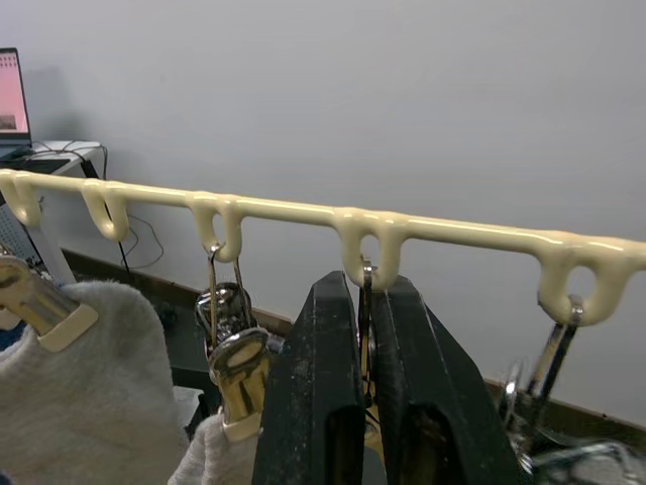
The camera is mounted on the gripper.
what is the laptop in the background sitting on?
the laptop is on a white table by the wall.
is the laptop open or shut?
open, with its screen on
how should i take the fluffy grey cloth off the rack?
squeeze the clip holding it to open the jaws, then ease the cloth out rather than tugging on it.
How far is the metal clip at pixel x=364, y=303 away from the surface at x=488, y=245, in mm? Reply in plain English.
approx 29 millimetres
